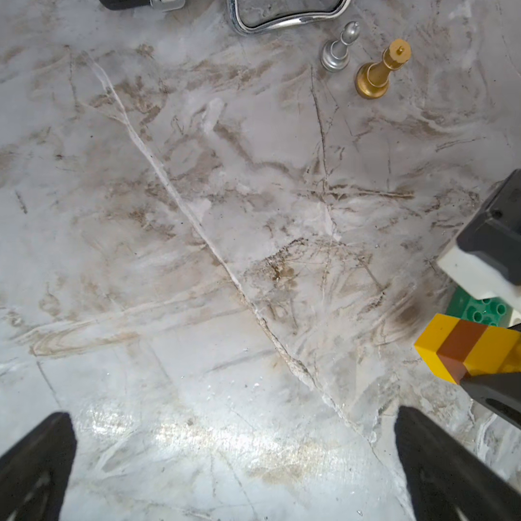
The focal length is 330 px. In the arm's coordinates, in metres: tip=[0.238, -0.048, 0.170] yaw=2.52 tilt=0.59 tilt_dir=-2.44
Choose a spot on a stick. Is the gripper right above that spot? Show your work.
Stick: pixel (469, 349)
Where the gripper would land: (200, 332)
Gap right in the picture ≈ 0.167 m
Gap up in the picture ≈ -0.002 m
Picture right, in the arm's axes = (cos(yaw), sin(yaw)) = (cos(2.52), sin(2.52)) = (-0.813, 0.582)
Picture up, in the arm's axes = (-sin(yaw), cos(yaw)) = (-0.582, -0.813)
Move = gap right × picture right + gap up × picture up = 0.167 × (-0.813, 0.582) + (-0.002) × (-0.582, -0.813) = (-0.135, 0.099) m
Goal = tip + move = (0.238, -0.048) + (-0.135, 0.099) = (0.103, 0.051) m
Distance to move = √((-0.135)² + 0.099²) = 0.167 m
Lined up (within 0.02 m)? 0.167 ≥ 0.02, so no
